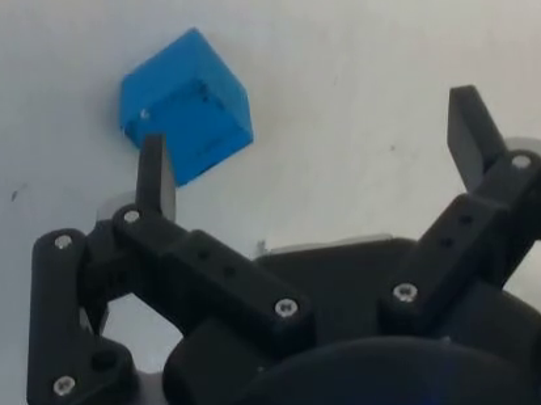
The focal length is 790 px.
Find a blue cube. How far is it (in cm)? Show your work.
Location: (184, 106)
Edges: (148, 60), (220, 162)
Apparent span = √((220 - 148)² + (162 - 60)²) = 125 px
True span ≈ 6.7 cm
Depth = focal length × true span / apparent span = 790 × 6.7 / 125 = 42.3 cm
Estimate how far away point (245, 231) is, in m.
0.509
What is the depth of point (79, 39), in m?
0.419
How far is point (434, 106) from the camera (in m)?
0.456
